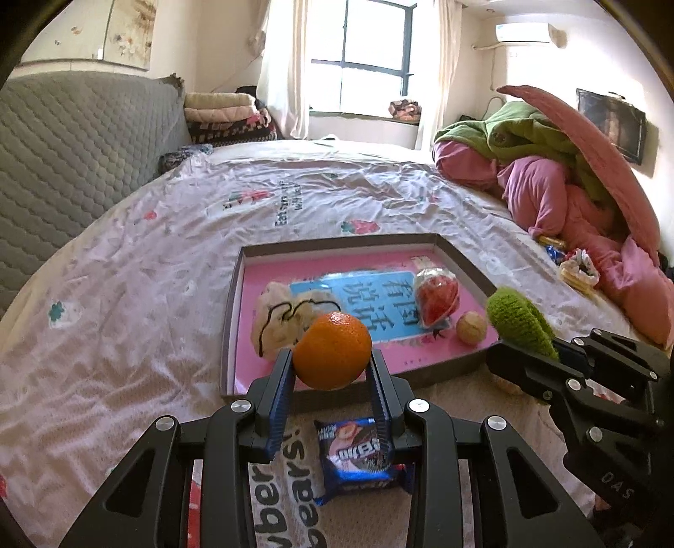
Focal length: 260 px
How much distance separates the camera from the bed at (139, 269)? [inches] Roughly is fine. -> 12 in
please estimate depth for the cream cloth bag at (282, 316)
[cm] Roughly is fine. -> 21 cm
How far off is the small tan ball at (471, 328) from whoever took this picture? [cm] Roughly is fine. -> 23 cm
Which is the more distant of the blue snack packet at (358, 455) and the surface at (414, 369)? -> the surface at (414, 369)
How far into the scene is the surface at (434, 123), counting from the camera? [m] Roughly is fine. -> 2.32 m
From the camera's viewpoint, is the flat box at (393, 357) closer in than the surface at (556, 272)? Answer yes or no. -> yes
